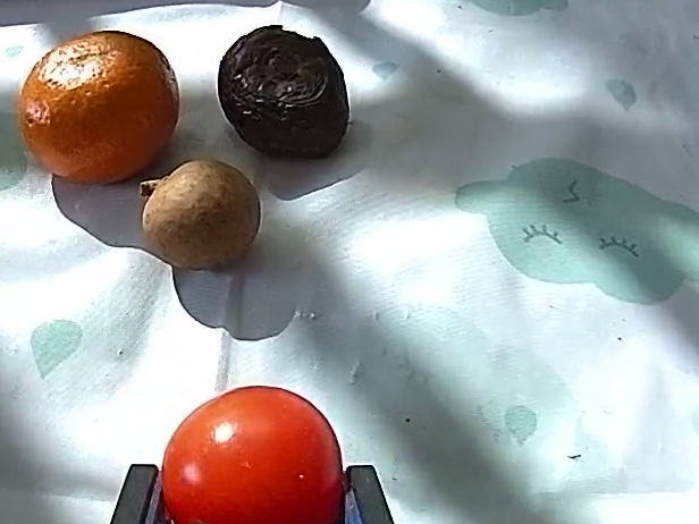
[request] If the small glossy red tomato at (251,472) were in the middle of the frame, which direction, left or right, would the camera turn to put the orange at (99,103) there instead?
[reply] left
[request] After swapping the dark brown wrinkled round fruit at (283,89) with the orange at (99,103), is the orange at (99,103) on the right or left side of the dark brown wrinkled round fruit at (283,89), as seen by the camera?
[reply] right
